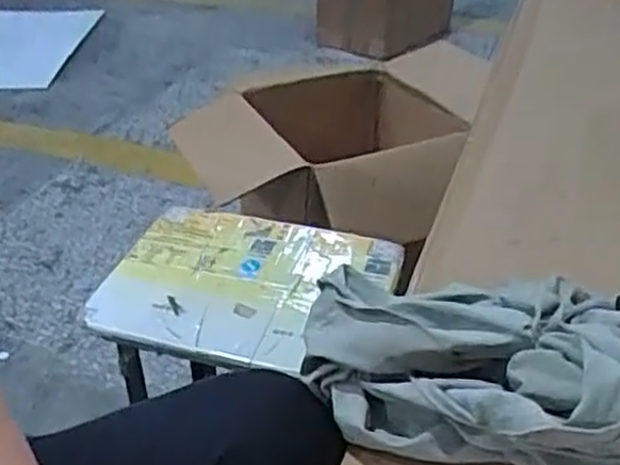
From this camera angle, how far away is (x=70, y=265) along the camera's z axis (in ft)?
5.561

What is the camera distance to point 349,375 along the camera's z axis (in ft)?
1.341

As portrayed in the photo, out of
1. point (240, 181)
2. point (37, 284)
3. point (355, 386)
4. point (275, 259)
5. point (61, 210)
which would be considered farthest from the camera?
point (61, 210)

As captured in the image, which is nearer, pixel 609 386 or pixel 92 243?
pixel 609 386

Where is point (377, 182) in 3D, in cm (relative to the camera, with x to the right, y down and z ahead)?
(11.8, -8.6, 132.1)

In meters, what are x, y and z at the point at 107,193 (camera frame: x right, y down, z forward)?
(-0.536, -0.103, 1.915)

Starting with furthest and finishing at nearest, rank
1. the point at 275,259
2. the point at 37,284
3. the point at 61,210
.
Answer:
the point at 61,210 > the point at 37,284 > the point at 275,259

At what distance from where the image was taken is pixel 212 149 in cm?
147.4

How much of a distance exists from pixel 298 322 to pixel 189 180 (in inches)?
51.18

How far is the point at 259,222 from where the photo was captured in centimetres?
87.0

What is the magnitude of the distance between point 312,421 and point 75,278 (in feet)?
4.525

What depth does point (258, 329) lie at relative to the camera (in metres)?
0.722

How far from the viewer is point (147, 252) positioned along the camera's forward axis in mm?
818

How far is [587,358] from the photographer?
0.354 m

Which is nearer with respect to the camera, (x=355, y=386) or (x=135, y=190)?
(x=355, y=386)

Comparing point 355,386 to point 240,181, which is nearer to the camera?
point 355,386

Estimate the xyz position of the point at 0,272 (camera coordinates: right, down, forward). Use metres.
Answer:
(-0.711, 0.090, 1.636)

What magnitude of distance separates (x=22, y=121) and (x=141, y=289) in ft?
5.655

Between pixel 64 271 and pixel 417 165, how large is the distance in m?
0.867

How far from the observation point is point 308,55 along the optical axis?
114.40 inches

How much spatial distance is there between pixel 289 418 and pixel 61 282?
1.346 metres

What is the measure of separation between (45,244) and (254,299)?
3.724ft

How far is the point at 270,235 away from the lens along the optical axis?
2.792 ft
